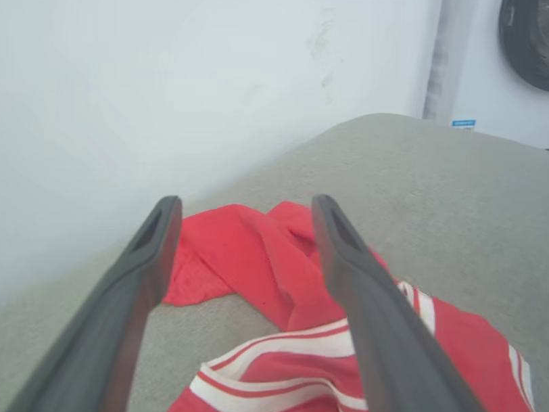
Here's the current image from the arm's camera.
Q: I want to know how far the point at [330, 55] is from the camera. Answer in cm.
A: 66.4cm
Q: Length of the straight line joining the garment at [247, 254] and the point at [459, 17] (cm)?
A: 89.0cm
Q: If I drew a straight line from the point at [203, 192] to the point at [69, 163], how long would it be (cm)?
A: 22.7cm
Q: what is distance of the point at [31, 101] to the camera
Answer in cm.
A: 38.3cm
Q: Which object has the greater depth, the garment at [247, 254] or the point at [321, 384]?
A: the garment at [247, 254]
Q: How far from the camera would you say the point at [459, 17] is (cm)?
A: 81.5cm
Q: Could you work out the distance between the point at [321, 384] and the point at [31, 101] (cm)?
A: 44.6cm
